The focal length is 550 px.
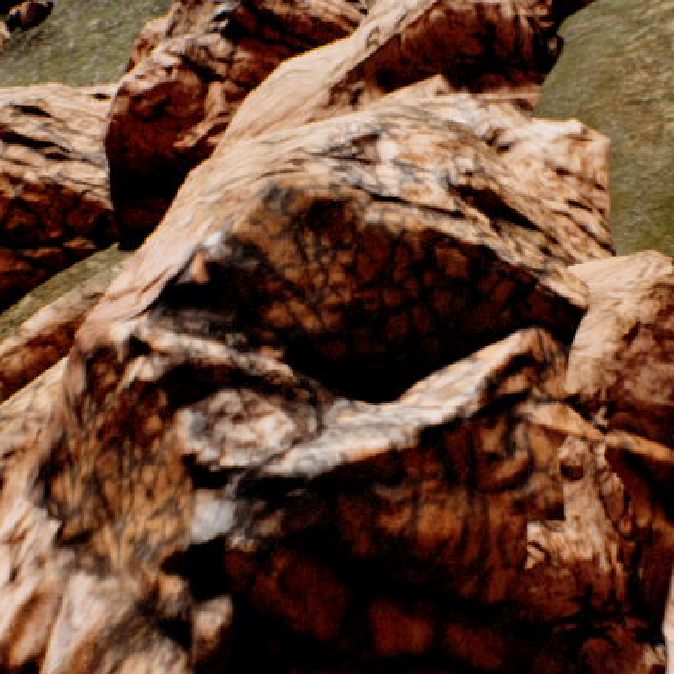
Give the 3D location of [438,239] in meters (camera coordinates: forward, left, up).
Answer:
(8.68, -1.65, 1.60)

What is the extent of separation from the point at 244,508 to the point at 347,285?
3.56m

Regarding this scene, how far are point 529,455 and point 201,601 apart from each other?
14.8 feet

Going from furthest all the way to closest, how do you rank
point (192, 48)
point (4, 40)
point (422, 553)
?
point (4, 40), point (192, 48), point (422, 553)

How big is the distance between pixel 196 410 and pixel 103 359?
78.2 inches

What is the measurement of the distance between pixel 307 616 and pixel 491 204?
7.44 meters

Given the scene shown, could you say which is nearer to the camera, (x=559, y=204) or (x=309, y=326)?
(x=309, y=326)

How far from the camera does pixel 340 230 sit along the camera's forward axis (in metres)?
8.66

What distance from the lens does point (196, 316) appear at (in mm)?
8305

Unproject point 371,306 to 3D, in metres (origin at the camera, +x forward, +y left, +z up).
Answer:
(8.53, -0.55, 0.51)

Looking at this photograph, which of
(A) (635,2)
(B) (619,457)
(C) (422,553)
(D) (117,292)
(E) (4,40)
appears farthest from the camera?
(E) (4,40)

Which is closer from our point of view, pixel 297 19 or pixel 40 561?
pixel 40 561

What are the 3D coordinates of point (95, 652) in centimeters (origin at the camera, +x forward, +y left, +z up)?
(696, 282, -368)

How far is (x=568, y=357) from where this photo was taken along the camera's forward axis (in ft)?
27.8

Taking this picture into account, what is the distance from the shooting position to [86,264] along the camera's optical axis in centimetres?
2471

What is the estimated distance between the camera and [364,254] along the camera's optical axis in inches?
339

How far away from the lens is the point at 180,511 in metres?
7.23

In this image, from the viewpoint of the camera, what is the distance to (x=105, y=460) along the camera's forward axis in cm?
799

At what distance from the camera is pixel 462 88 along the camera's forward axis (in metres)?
16.9

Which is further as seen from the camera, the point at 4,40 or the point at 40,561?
the point at 4,40

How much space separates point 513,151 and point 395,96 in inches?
205

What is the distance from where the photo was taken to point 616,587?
7444 mm

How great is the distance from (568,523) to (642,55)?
603 inches
